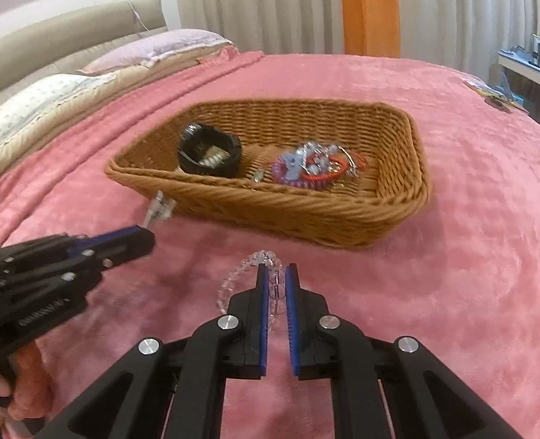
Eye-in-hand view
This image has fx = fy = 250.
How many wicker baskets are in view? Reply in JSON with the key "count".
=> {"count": 1}
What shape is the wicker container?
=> It is roughly rectangular with rounded corners.
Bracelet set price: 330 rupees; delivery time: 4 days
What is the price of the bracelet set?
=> The bracelet set costs 330 rupees.
Give me the depth of the spot near (209, 149). Answer in inches. Reply in plain English.
=> Along the camera's viewing axis, the spot near (209, 149) is 10.3 inches out.
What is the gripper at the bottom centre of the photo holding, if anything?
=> It doesn't appear to be holding anything, though a clear beaded loop is just beyond its open jaws.
